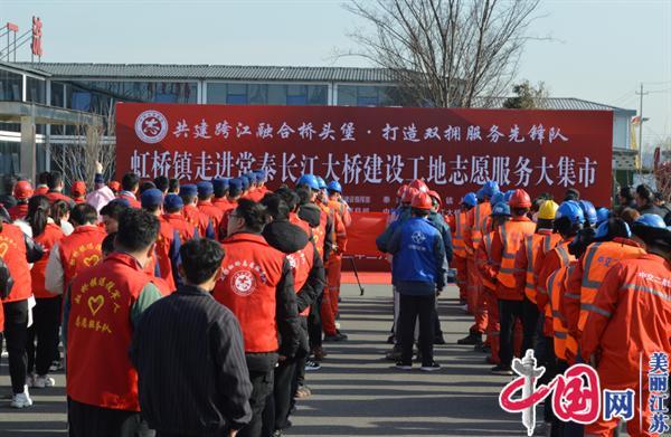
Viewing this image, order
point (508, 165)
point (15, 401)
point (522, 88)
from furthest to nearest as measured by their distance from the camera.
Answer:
point (522, 88) → point (508, 165) → point (15, 401)

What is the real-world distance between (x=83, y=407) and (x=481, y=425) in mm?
4216

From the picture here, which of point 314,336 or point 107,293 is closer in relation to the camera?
point 107,293

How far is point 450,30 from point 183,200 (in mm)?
14766

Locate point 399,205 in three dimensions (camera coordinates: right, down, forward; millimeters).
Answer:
(892, -186, 13398)

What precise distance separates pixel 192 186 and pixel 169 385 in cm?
682

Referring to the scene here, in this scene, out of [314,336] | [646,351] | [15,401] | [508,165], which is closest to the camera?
[646,351]

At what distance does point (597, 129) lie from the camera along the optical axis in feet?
64.7

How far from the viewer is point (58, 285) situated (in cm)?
793

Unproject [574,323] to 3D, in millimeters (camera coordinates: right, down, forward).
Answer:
(1545, 680, 6250)

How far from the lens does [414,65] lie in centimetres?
2514

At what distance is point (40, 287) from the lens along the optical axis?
940 cm

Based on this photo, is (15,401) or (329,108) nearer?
(15,401)

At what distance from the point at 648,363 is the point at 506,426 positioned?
292 centimetres

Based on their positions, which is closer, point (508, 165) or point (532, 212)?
point (532, 212)

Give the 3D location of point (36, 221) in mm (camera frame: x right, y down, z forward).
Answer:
(-2840, 32, 9172)

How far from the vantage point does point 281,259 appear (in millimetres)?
6152

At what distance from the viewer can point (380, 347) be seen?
1209 centimetres

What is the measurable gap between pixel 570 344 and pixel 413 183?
5.49m

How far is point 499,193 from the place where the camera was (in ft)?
39.2

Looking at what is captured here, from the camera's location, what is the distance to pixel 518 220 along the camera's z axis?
33.4 ft

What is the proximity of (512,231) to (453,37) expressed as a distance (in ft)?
48.7

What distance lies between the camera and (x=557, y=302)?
22.1ft
